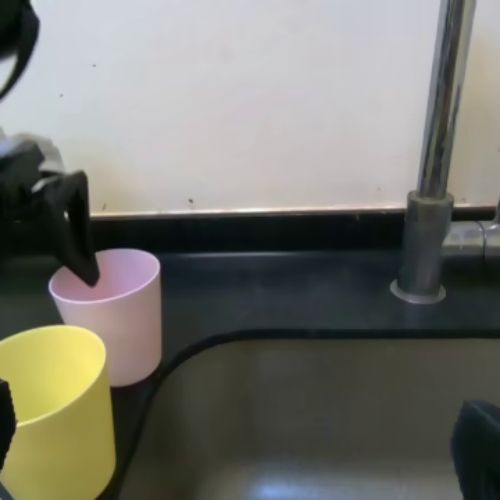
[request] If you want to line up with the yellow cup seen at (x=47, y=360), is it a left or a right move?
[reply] From what I can see, left.
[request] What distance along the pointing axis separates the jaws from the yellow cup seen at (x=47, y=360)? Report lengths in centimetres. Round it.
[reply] 14 cm from the fingertips.
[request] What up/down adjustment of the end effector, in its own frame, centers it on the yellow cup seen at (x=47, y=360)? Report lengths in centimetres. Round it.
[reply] Shift 11 cm down.
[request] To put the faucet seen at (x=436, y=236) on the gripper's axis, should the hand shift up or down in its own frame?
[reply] Move down.
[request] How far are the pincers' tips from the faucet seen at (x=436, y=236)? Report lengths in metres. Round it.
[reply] Approximately 0.34 m.
